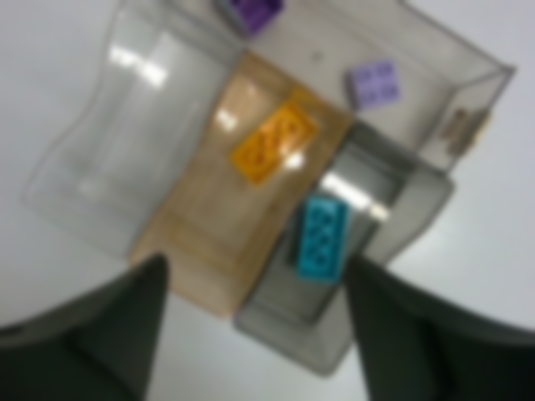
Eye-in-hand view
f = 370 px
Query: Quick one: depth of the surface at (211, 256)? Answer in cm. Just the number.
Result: 30.7
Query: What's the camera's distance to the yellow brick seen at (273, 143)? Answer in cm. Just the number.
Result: 28.1
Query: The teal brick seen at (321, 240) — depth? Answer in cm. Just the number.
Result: 28.7
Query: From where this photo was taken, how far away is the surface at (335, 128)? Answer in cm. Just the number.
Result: 25.3
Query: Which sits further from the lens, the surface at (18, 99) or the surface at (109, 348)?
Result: surface at (18, 99)
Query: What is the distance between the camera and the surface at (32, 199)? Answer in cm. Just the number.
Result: 23.8
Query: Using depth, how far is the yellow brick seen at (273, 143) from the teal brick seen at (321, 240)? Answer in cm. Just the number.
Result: 8.3
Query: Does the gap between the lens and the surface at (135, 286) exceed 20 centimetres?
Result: No
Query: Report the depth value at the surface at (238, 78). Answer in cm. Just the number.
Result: 23.7
